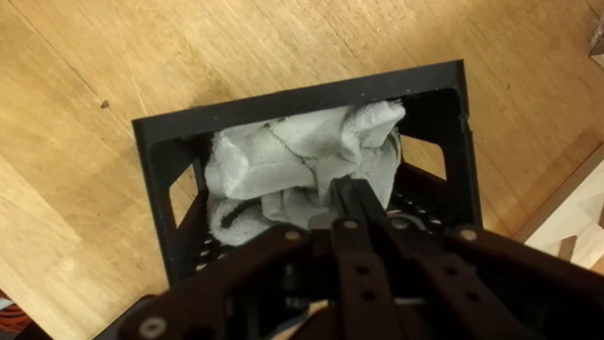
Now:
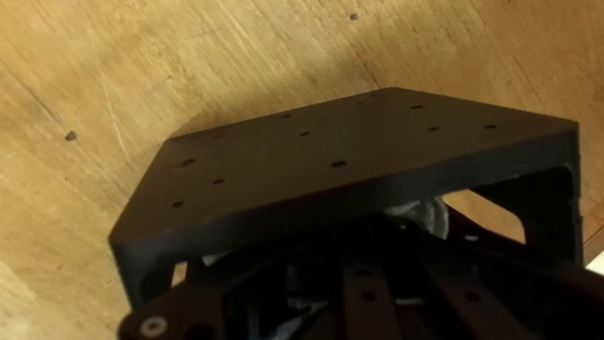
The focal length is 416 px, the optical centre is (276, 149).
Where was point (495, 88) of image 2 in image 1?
[454, 45]
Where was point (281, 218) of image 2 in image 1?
moved
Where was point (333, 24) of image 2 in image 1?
[307, 1]
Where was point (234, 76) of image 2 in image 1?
[229, 49]
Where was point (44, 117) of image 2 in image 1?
[85, 90]
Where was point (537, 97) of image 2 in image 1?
[495, 51]
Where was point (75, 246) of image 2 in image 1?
[110, 196]
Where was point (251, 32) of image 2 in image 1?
[241, 13]
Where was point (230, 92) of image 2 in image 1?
[227, 62]
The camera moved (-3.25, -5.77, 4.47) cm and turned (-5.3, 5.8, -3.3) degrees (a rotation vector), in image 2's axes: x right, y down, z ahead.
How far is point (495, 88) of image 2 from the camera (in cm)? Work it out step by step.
Match in image 1: (454, 45)
Lens distortion: small
Without the rotation = (454, 45) rotated by (5.3, -5.8, 3.3) degrees = (417, 17)
Parallax in x = 417 - 495 = -78 px
Pixels from centre = 417 - 276 = 141 px
Depth = (focal length · move right - pixels from centre · move ahead) / parallax = (416 · (-3.25) - 141 · 4.47) / (-78) = (-1352 - 630.27) / (-78) = -1982.27 / (-78) = 25.4 cm
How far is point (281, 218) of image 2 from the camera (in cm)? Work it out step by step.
Match in image 1: it moved, so can't triangulate
Depth ≈ 10.9 cm
